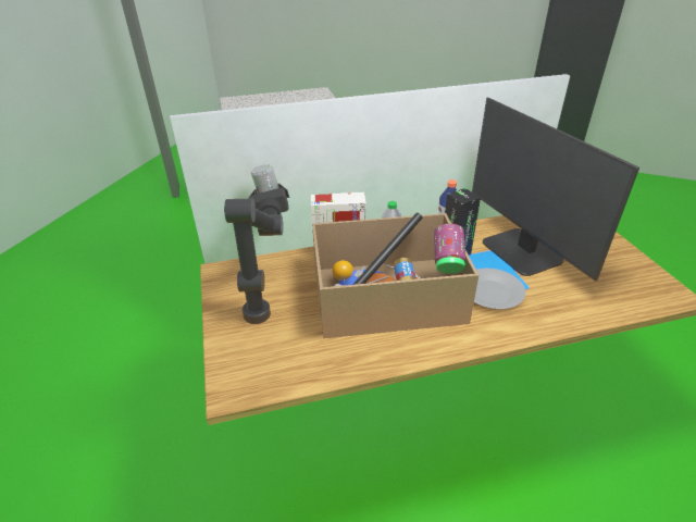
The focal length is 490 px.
From the look of it, the jar seen at (449,248) is 1.3 metres from the camera.
The straight-line distance between the monitor seen at (548,193) and the jar seen at (449,248) is 0.4 metres.
Of point (497,362) and the plate seen at (498,289), the one in front from the camera's view is the plate seen at (498,289).
The Euclidean distance from the hammer seen at (388,250) to the plate seen at (498,289) measures 0.4 metres.
From the lens, the hammer seen at (388,250) is about 1.4 metres away.
